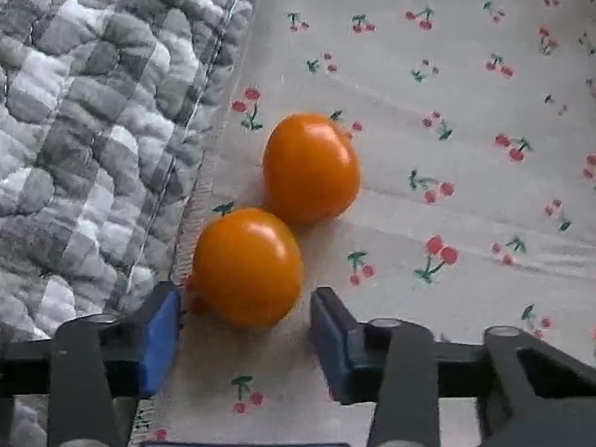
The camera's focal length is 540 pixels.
(1) Does the orange tomato at 310,159 measure wider than 5 centimetres? Write 1 for yes and 0 for no.
Solution: 0
(2) Relative to the orange tomato at 310,159, is the cherry-print cloth at 536,152 on the left or the right in the image?
Solution: right
